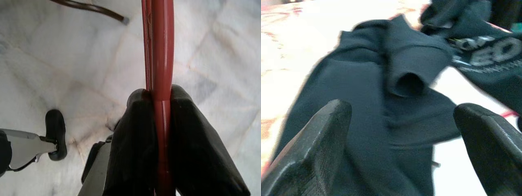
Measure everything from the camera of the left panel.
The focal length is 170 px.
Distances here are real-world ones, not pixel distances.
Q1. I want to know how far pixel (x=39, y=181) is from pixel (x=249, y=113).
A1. 825 mm.

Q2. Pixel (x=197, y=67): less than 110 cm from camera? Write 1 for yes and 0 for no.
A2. 1

